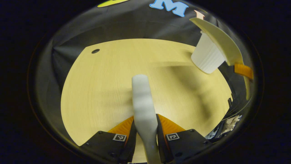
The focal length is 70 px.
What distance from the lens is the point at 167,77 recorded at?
0.287 meters

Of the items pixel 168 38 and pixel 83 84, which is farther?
pixel 168 38

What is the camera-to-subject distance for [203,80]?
1.012 feet

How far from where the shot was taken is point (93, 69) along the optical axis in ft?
0.887

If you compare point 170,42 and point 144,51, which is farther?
point 170,42

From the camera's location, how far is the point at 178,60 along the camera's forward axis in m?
0.374

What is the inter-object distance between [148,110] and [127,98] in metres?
0.123

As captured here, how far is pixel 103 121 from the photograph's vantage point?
163 mm

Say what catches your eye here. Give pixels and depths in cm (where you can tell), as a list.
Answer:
- white ribbed garbage bin (208, 57)
- counter (95, 91): 21.6 cm

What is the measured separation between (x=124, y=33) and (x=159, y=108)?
58.4cm

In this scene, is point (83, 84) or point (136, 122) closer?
point (136, 122)

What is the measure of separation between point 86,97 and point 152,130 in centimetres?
24.8

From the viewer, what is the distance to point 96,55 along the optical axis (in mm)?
328

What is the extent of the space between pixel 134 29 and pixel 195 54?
1.533 ft

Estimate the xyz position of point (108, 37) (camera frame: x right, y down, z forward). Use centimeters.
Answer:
(-27.9, -39.3, 39.8)

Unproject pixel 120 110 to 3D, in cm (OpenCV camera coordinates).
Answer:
(-7.4, 9.3, 19.5)

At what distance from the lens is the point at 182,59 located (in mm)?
388

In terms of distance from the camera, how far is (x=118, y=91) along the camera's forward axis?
232 millimetres
